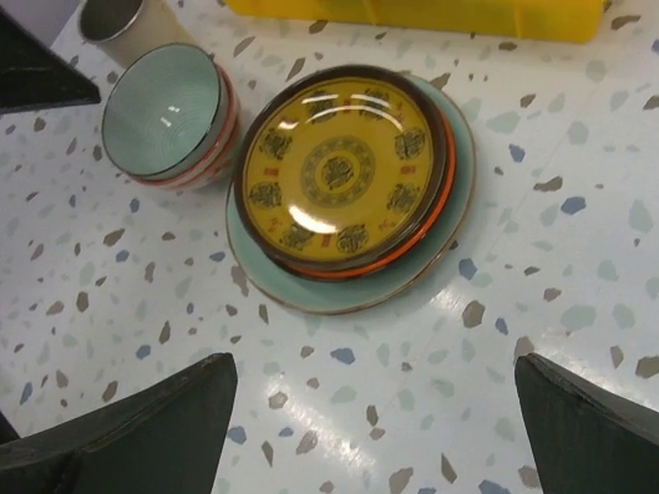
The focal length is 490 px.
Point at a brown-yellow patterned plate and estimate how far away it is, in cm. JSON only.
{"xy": [340, 173], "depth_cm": 34.2}
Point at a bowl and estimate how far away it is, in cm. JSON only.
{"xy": [166, 111], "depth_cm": 40.2}
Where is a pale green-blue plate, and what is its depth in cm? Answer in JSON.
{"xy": [297, 293], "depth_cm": 35.4}
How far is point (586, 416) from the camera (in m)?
0.099
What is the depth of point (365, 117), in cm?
34.5
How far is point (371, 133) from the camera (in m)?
0.341
